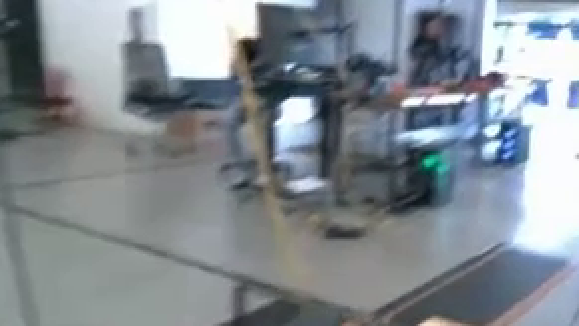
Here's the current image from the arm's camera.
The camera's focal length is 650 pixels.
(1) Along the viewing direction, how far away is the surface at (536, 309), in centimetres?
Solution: 326
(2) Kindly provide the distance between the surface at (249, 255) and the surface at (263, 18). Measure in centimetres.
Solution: 195
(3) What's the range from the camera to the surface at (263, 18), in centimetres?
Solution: 516
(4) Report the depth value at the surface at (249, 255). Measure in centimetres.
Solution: 415
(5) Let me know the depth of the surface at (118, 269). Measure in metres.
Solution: 3.93
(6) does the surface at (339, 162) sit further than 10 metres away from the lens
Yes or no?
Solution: No.
